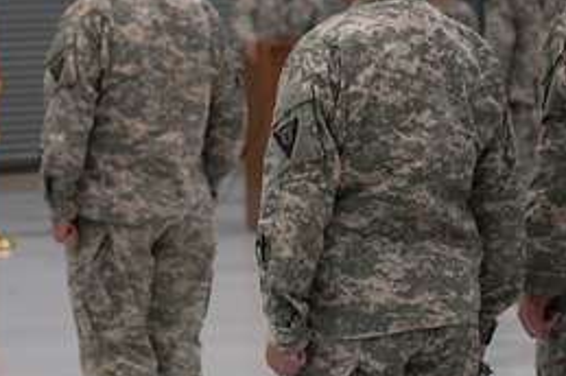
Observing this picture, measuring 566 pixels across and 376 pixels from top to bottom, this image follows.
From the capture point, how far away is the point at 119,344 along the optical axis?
7146 mm

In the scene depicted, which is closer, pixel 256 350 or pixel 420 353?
pixel 420 353

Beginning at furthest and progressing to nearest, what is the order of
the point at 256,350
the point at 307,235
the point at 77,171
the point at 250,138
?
the point at 250,138 → the point at 256,350 → the point at 77,171 → the point at 307,235

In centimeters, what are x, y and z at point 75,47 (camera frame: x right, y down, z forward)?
(-62, -42, 710)

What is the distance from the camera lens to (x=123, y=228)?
7136 mm

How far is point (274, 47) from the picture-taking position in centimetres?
1509

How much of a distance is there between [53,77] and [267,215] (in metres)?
2.47

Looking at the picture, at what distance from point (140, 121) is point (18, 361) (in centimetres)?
369

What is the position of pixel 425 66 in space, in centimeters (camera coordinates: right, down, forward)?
(29, -24, 483)

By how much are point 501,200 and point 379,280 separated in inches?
13.8

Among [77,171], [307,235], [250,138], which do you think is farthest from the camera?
[250,138]

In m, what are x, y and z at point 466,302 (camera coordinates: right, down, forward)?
(0.37, 0.23, 4.87)

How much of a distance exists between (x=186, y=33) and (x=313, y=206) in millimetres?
2615

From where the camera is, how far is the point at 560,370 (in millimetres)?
5296

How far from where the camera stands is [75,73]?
7.08m

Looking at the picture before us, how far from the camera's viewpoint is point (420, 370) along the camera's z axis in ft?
16.0

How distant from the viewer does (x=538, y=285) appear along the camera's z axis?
5.20 metres

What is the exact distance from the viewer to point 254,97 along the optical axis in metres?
15.1

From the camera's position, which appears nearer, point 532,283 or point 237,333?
point 532,283

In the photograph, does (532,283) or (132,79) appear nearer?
(532,283)

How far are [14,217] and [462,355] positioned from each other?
39.6 ft

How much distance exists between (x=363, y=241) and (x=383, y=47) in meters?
0.39

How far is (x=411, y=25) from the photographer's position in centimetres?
485
